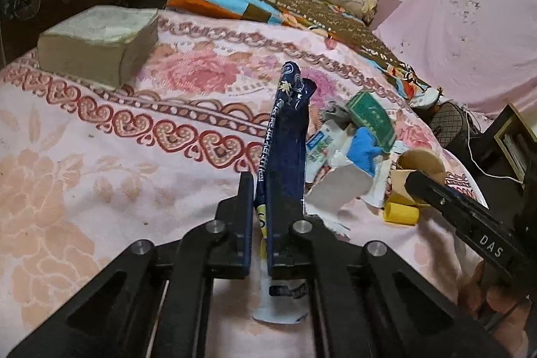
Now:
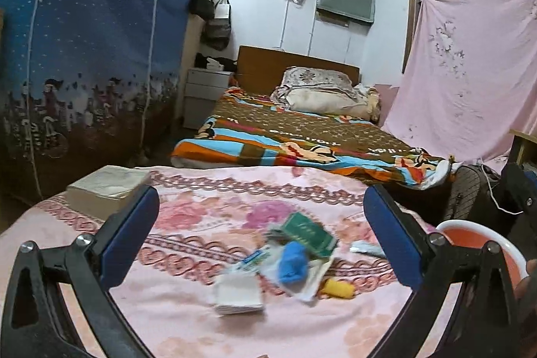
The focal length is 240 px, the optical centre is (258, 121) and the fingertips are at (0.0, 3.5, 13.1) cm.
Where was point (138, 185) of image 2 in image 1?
[145, 26]
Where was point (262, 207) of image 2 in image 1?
[304, 75]
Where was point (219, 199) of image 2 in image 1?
[251, 56]
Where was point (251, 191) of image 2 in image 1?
[288, 53]
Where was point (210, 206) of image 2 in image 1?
[241, 63]
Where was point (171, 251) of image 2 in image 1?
[205, 127]
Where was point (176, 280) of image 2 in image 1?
[223, 176]
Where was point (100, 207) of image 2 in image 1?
[91, 60]
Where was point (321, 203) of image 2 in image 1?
[359, 87]
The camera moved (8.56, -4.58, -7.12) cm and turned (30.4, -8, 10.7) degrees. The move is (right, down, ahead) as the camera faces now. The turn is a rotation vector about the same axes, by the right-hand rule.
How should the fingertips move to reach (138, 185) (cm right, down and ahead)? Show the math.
In image 1: (145, 26)
Lens distortion: too large to triangulate
Depth ≈ 29.5 cm
Right of the camera ≈ -16.7 cm
Down from the camera ≈ 9.0 cm
Offset = (right, down, depth) - fingertips = (-16.7, 9.0, 29.5) - (0.0, 3.5, 13.1) = (-16.7, 5.5, 16.4) cm
Between the fingers? no
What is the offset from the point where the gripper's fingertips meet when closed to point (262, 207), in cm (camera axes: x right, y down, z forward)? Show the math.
In image 1: (304, 75)
Lens distortion: small
With the camera's turn undone = (304, 75) rotated by (-30.4, 8, -10.7) degrees = (345, 194)
Disparity in x = 345 - 262 = 83 px
Pixels from centre = 345 - 258 = 87 px
Depth = (focal length · move right - pixels from centre · move ahead) / disparity = (240 · 8.56 - 87 · (-7.12)) / 83 = (2054.4 - (-619.44)) / 83 = 2673.84 / 83 = 32.2 cm
Right of the camera ≈ 0.6 cm
Down from the camera ≈ 12.1 cm
Offset = (right, down, depth) - fingertips = (0.6, 12.1, 32.2) - (0.0, 3.5, 13.1) = (0.6, 8.6, 19.1) cm
Between the fingers? no
